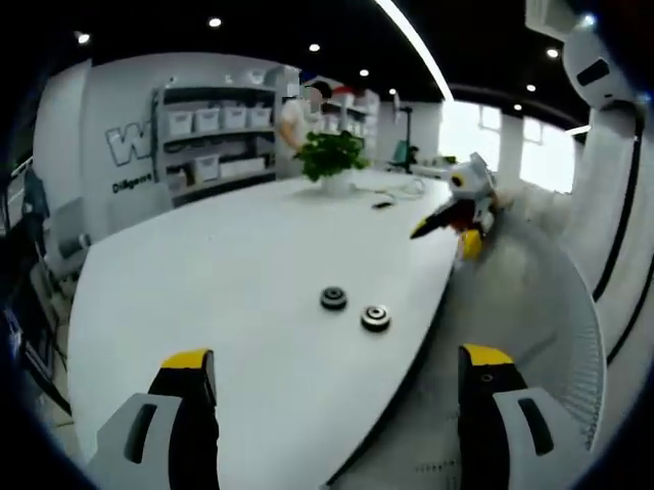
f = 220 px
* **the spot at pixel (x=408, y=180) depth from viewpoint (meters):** 1.566
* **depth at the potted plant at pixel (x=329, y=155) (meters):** 0.895
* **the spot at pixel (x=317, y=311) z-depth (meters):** 0.329
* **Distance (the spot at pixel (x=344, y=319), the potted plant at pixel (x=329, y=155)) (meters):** 0.780
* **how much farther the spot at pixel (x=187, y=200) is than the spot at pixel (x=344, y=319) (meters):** 1.885
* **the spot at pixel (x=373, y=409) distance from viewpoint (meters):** 0.186
